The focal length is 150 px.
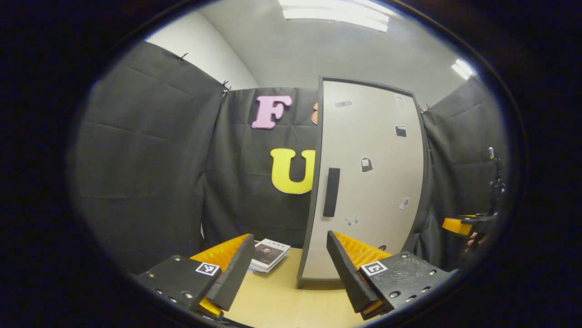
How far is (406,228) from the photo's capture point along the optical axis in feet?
1.164

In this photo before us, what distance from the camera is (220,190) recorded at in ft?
3.270

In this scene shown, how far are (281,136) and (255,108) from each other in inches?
14.72

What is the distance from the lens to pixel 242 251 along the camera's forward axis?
9.9 centimetres

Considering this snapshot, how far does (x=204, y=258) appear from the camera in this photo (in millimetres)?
73

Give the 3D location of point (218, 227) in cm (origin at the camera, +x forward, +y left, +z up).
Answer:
(94.0, 56.8, -54.3)

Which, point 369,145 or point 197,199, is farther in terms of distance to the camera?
point 197,199

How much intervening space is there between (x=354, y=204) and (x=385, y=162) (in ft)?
0.589

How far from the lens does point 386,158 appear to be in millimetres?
394

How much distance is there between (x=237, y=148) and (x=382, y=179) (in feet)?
3.187

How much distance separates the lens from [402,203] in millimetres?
370

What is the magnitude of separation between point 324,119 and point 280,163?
0.602 meters

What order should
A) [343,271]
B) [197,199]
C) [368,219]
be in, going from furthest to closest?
[197,199] > [368,219] > [343,271]

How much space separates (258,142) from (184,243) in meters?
1.068

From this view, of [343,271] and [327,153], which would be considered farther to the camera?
[327,153]

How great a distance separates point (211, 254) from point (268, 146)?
0.984 m

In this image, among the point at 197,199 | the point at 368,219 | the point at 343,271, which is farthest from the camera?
the point at 197,199

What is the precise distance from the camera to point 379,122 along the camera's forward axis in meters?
0.408

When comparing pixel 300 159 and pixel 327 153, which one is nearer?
pixel 327 153

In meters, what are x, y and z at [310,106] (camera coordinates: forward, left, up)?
(1.065, -0.158, 0.540)

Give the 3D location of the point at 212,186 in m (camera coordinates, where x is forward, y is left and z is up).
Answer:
(1.003, 0.611, -0.176)

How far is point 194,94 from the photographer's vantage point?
929 mm

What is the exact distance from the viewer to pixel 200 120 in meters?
0.868
